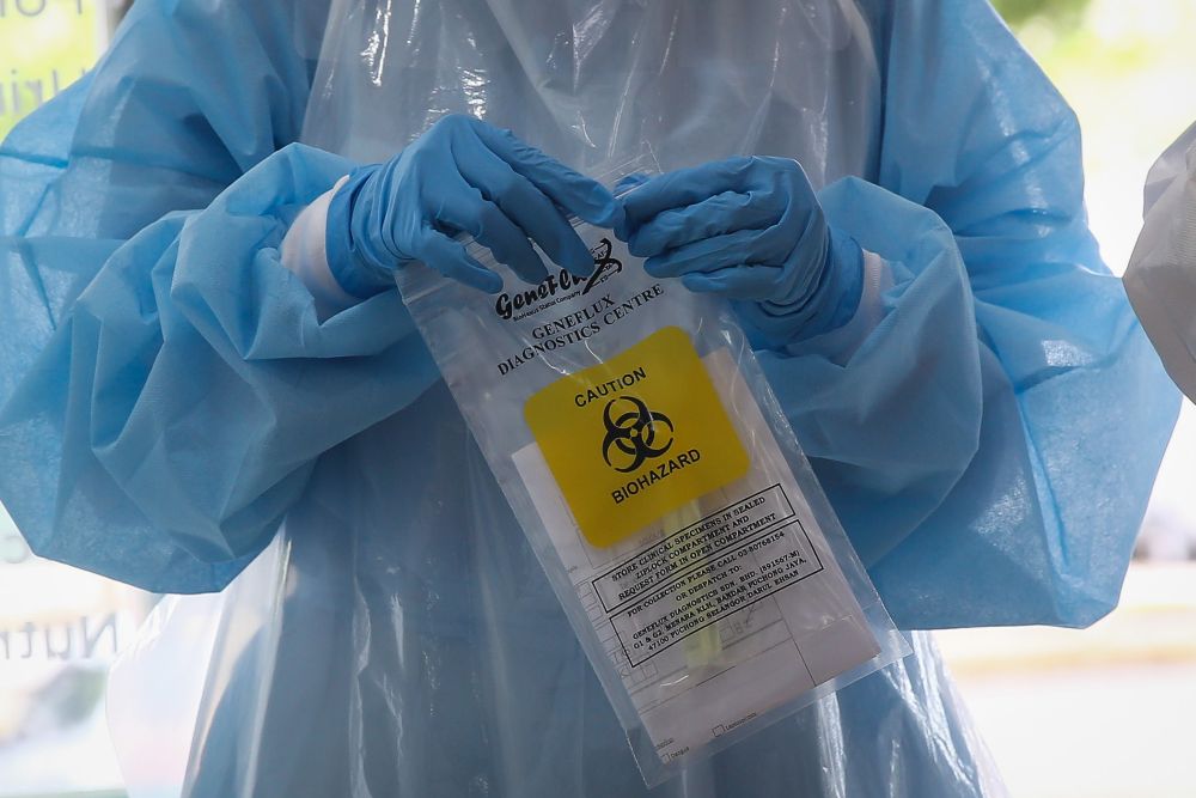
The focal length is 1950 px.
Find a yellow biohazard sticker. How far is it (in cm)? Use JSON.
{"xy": [636, 437], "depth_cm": 109.0}
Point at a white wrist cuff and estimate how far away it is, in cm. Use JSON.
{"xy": [316, 256], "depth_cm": 117.2}
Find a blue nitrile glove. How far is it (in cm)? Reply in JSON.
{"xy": [462, 203], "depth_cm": 108.7}
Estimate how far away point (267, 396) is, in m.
1.144
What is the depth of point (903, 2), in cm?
134.4
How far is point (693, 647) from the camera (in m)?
1.073
